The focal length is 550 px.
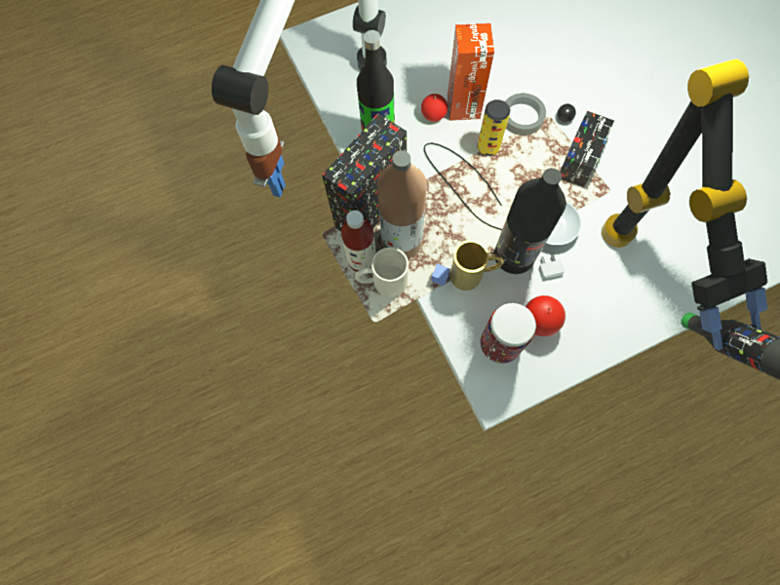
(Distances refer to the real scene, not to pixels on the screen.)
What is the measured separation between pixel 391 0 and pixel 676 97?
743mm

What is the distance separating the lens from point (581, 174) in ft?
3.87

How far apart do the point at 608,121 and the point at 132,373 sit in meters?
1.77

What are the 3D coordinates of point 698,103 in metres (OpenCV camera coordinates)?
(0.446, -0.273, 0.792)

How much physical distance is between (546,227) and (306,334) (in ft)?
4.16

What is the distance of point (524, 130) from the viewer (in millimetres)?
1246

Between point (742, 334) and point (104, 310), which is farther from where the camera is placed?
point (104, 310)

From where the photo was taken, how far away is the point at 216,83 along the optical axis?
75.7cm

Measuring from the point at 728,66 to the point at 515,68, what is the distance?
2.094ft

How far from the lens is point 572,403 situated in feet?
6.35

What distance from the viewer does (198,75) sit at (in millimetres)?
2465

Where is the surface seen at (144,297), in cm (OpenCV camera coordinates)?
(-94.3, 2.1, 210.6)

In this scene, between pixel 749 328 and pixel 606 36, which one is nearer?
pixel 749 328

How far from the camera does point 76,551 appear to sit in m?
1.81

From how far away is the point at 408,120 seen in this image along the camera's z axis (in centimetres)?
128.8

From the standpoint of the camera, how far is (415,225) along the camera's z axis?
103.6cm

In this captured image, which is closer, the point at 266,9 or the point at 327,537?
the point at 266,9
